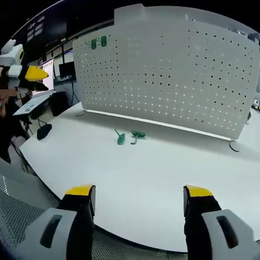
the black mouse at (45, 131) camera range = 41.9 centimeters.
the white table at (175, 178)/the white pegboard mounting plate at (175, 76) farther from lens = The white pegboard mounting plate.
the point at (209, 121) depth estimate = 31.7 centimeters.
camera-nearest of the point at (212, 158) and the point at (88, 136) = The point at (212, 158).
the point at (138, 147) or the point at (56, 75) farther away = The point at (56, 75).
the point at (88, 136) to the white pegboard mounting plate at (175, 76) dist = 34.8 centimeters.
measured depth of the point at (193, 79) = 27.5 centimeters.
